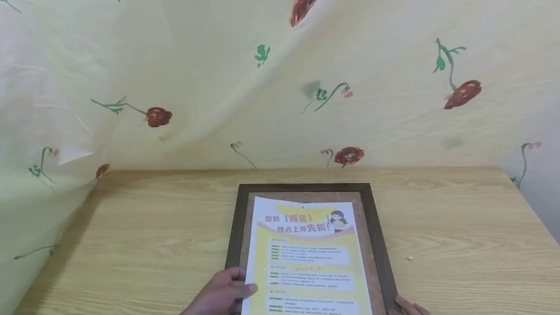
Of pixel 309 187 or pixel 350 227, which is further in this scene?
pixel 309 187

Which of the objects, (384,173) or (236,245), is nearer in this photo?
(236,245)

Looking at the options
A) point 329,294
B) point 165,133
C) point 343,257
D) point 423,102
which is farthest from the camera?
point 165,133

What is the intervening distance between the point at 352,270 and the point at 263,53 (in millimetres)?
442

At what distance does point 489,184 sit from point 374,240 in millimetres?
319

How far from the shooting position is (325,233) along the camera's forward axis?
0.552 meters

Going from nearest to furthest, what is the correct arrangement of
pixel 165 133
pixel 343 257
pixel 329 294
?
pixel 329 294
pixel 343 257
pixel 165 133

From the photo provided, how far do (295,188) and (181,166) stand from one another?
1.007 feet

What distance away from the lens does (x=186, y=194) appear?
66.9 centimetres

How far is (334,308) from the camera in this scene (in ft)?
1.455

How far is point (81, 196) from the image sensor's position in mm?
646

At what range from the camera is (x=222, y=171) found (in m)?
0.737

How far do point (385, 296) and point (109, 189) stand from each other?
0.662 meters

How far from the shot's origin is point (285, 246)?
1.730 ft

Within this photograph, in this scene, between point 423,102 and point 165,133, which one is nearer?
point 423,102

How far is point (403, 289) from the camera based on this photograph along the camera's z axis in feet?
1.564

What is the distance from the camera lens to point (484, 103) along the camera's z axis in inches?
21.54

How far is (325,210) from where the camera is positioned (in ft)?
1.950

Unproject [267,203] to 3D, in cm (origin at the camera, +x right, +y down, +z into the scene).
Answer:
(-2.6, 11.0, 59.7)

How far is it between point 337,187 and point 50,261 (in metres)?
0.625

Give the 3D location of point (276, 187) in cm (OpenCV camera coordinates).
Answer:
(-0.9, 8.0, 65.2)

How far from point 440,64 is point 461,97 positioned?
89mm

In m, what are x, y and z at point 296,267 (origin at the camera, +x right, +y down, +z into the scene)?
(0.031, 0.221, 0.496)
